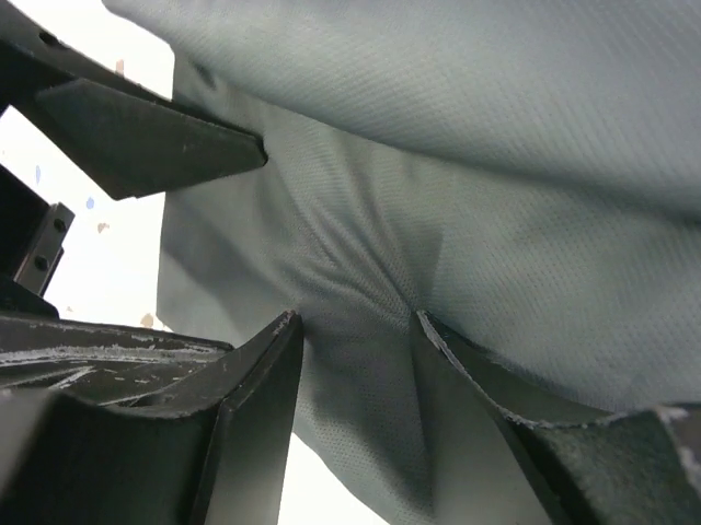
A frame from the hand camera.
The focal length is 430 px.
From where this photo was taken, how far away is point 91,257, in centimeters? I'd estimate 30.0 centimeters.
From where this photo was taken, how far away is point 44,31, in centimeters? I'd estimate 14.9 centimeters.
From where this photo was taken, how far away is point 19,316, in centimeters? I'd estimate 9.9 centimeters.
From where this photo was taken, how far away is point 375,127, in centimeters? I'd estimate 11.1 centimeters.
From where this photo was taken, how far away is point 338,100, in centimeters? I'd estimate 11.3 centimeters.
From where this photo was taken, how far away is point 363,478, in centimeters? I'd estimate 14.4 centimeters.
